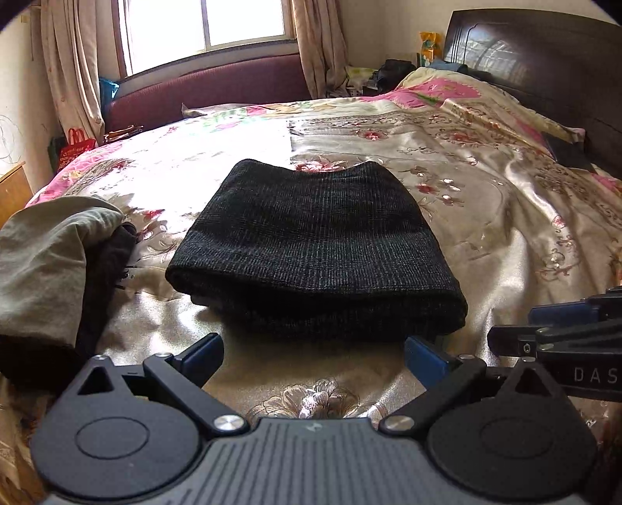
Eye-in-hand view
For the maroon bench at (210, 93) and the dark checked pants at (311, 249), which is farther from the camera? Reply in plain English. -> Out of the maroon bench at (210, 93) and the dark checked pants at (311, 249), the one further from the camera is the maroon bench.
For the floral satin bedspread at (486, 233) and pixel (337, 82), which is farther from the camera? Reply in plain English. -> Out of the floral satin bedspread at (486, 233) and pixel (337, 82), the one further from the camera is pixel (337, 82).
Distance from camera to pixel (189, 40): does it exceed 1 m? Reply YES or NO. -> YES
